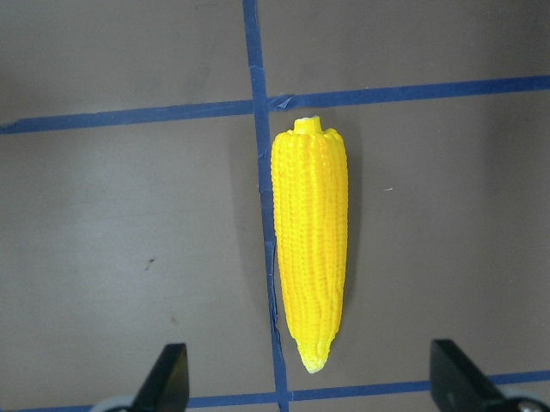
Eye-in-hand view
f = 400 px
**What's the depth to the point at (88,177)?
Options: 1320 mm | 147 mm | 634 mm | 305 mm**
305 mm

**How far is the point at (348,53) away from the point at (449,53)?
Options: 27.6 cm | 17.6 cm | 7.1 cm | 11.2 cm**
7.1 cm

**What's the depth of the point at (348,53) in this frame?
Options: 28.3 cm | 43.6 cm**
28.3 cm

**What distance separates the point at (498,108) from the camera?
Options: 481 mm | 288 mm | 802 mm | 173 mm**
288 mm

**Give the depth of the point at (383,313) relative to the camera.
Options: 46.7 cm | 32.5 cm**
32.5 cm

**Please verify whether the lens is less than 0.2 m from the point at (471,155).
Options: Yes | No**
No

